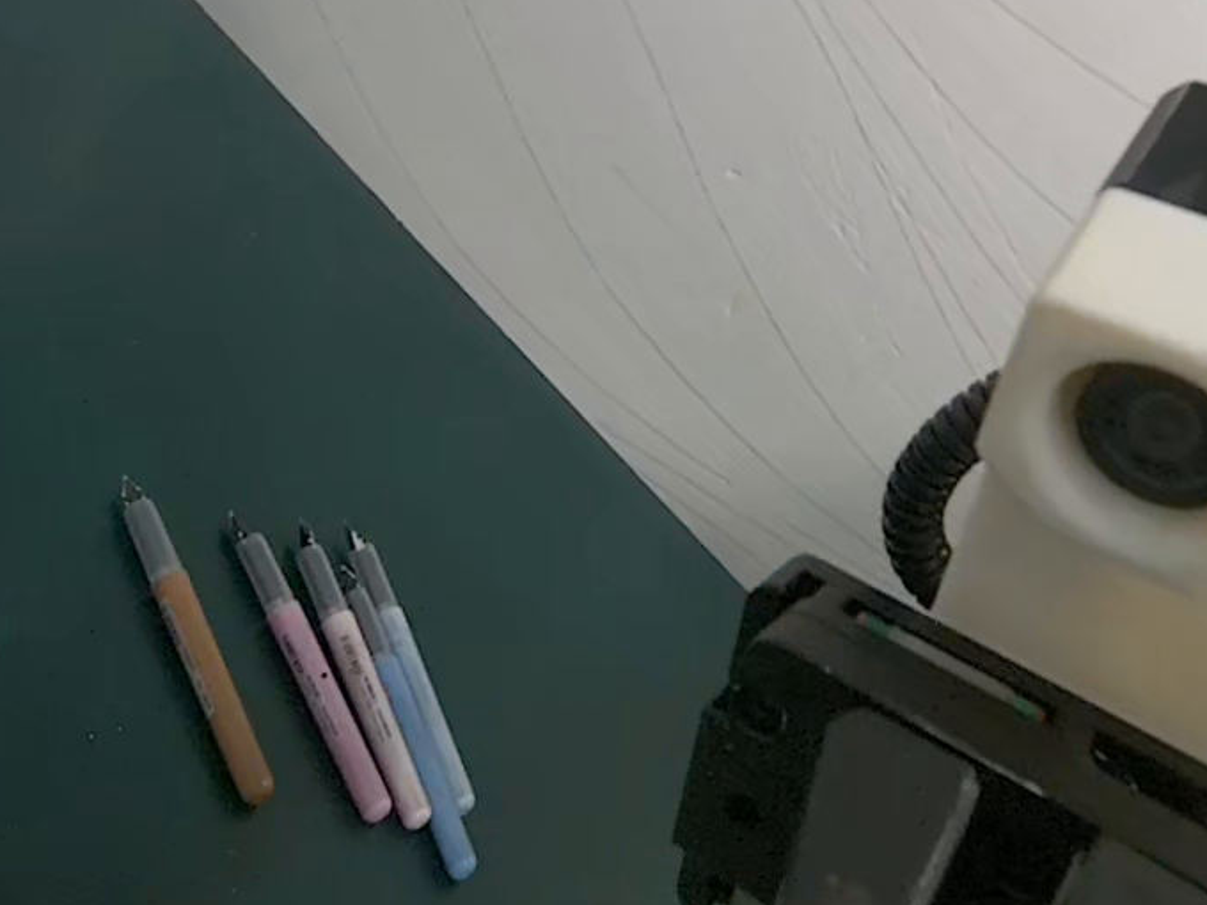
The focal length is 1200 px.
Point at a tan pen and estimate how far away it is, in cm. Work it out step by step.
Pixel: (144, 519)
Edge pixels: (126, 481), (262, 803)
Size in the image = sqrt((262 - 126)**2 + (803 - 481)**2) = 350 px
True size ~ 12.0 cm
Distance from the camera = focal length * true size / size in the image = 1200 * 12.0 / 350 = 41.1 cm
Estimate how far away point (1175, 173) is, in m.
0.13
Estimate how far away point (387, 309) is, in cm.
65.0
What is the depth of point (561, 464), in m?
0.66
